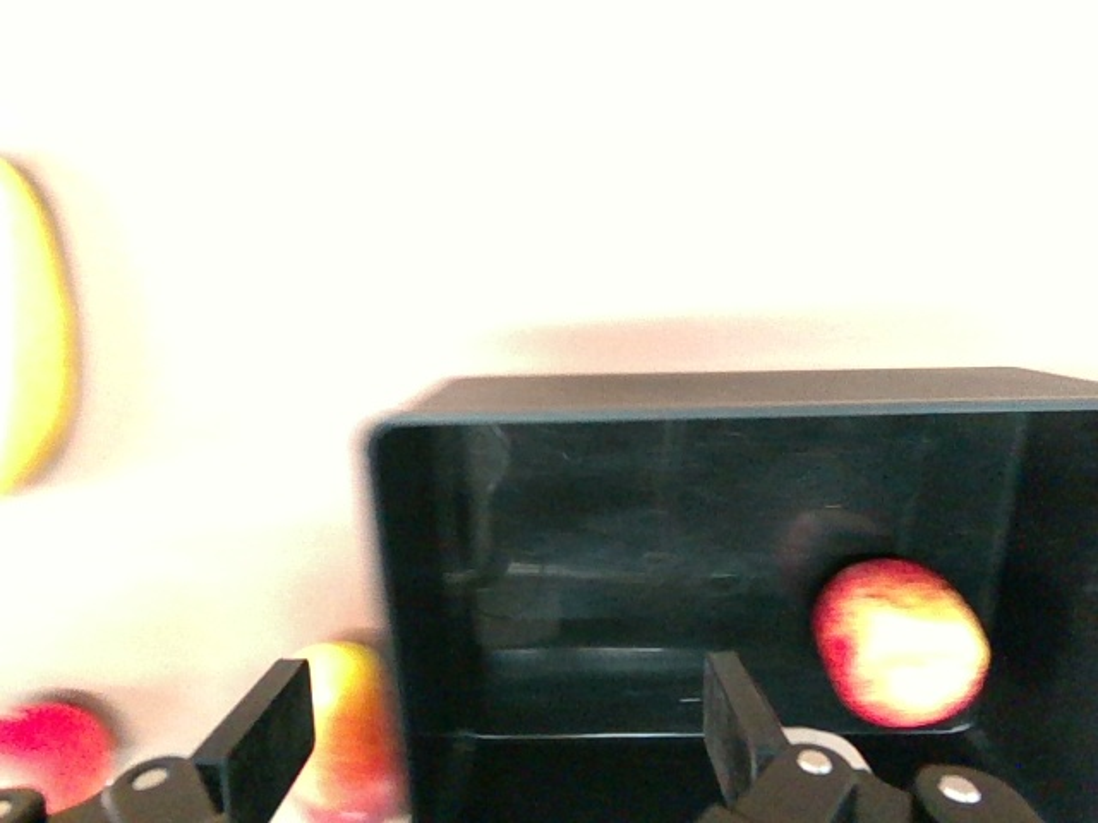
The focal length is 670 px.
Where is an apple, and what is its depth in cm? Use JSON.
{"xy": [901, 642], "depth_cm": 30.0}
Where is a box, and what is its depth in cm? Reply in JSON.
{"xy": [589, 532], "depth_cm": 35.7}
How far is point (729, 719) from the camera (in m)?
0.126
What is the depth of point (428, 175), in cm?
30.9
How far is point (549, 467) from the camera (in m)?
0.347
